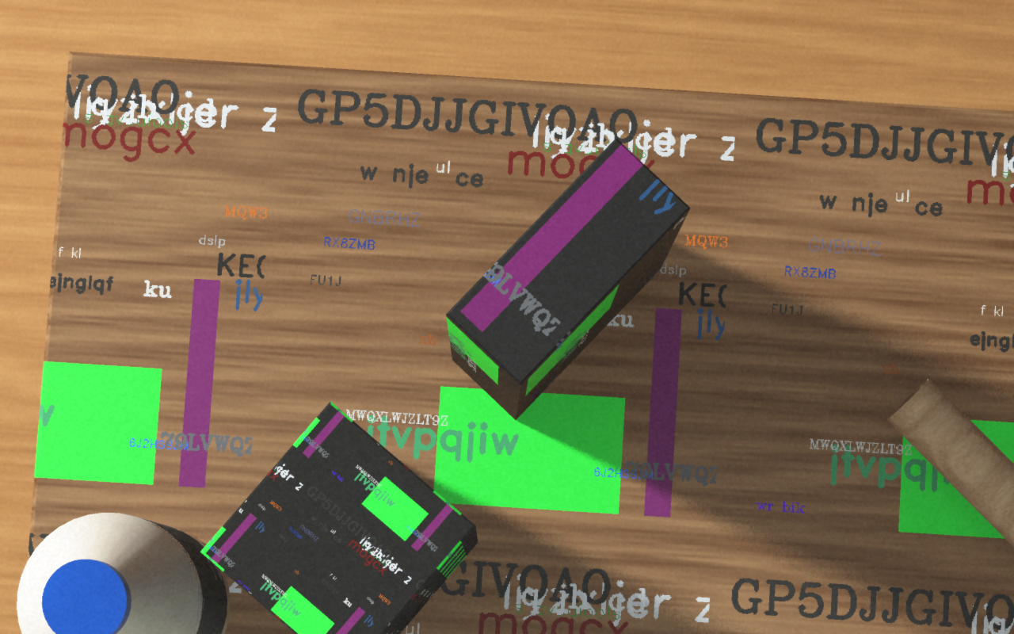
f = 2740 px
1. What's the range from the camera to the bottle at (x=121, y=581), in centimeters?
96.9 cm
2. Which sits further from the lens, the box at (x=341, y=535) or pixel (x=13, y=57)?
Pixel (x=13, y=57)
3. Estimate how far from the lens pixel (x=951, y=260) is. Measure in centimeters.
117.8 cm
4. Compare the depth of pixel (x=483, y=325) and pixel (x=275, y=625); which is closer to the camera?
Pixel (x=483, y=325)
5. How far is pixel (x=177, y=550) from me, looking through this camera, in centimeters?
102.7 cm
